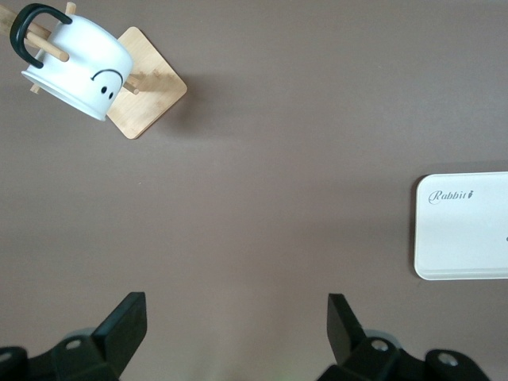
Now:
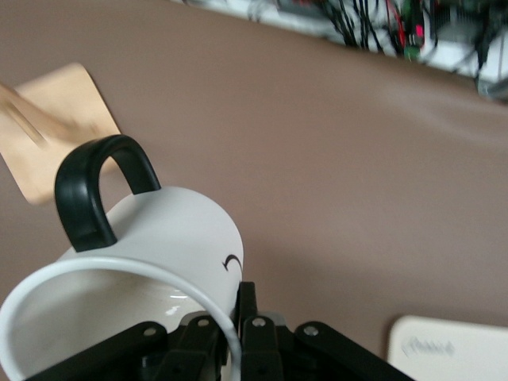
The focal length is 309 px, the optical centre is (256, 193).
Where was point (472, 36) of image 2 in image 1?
out of view
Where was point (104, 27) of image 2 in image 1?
out of view
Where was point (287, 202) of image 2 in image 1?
[317, 100]
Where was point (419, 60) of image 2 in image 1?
out of view
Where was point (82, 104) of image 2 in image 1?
[143, 58]
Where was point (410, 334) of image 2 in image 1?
[435, 189]
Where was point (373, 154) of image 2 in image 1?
[388, 41]
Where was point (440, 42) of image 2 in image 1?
out of view
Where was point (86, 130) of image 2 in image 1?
[153, 78]
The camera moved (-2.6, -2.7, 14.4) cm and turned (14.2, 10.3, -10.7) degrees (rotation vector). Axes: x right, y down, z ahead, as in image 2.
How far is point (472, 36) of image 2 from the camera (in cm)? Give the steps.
Match in image 1: out of view, so can't triangulate
Depth ~ 54.7 cm
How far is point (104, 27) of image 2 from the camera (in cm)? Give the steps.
Match in image 1: out of view, so can't triangulate
Depth ~ 49.0 cm
